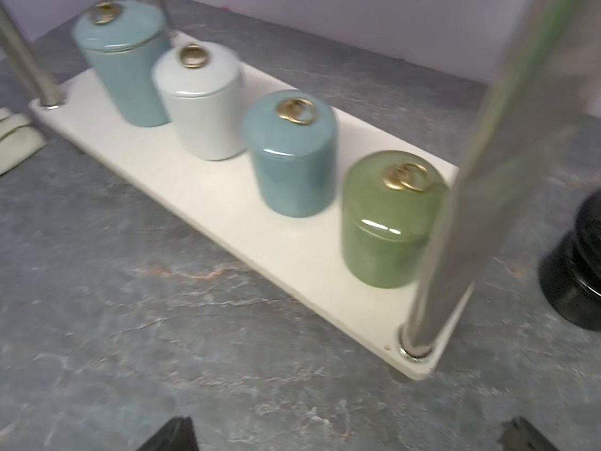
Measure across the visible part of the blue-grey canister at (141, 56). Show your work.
Actual span ~ 7.5 cm
Opposite edges: (101, 82), (169, 40)
Apparent span = sqrt((169 - 101)**2 + (82 - 40)**2) = 80 px
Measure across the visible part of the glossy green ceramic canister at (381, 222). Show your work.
Actual span ~ 9.7 cm
Opposite edges: (360, 279), (408, 153)
Apparent span = sqrt((408 - 360)**2 + (279 - 153)**2) = 135 px
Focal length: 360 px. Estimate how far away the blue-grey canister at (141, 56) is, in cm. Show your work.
Depth = focal length * actual span / apparent span = 360 * 7.5 / 80 = 33.8 cm
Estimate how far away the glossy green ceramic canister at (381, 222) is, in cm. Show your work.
Depth = focal length * actual span / apparent span = 360 * 9.7 / 135 = 25.9 cm
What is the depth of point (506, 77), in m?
0.105
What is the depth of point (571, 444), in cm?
29.9
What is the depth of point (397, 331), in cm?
27.5
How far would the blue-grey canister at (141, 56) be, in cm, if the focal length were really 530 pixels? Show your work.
Depth = focal length * actual span / apparent span = 530 * 7.5 / 80 = 49.7 cm
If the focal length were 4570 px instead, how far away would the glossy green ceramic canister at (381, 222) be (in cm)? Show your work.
Depth = focal length * actual span / apparent span = 4570 * 9.7 / 135 = 328.4 cm
